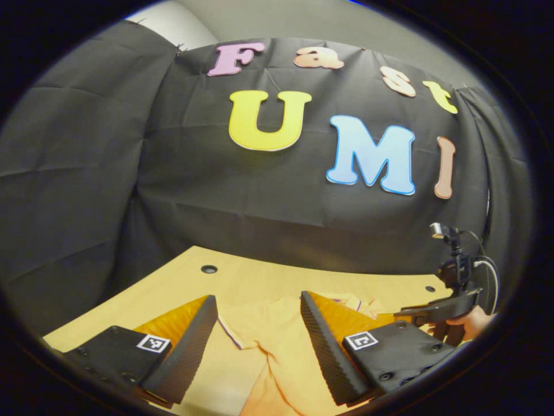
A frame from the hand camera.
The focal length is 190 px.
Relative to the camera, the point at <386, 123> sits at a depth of 69 cm.
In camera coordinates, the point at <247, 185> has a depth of 74 cm.
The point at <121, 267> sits 70 cm from the camera.
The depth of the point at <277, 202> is 73 cm.
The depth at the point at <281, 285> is 56 cm.
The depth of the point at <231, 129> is 77 cm.
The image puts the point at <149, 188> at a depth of 79 cm.
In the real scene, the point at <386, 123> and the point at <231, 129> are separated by 75 cm, point to point.
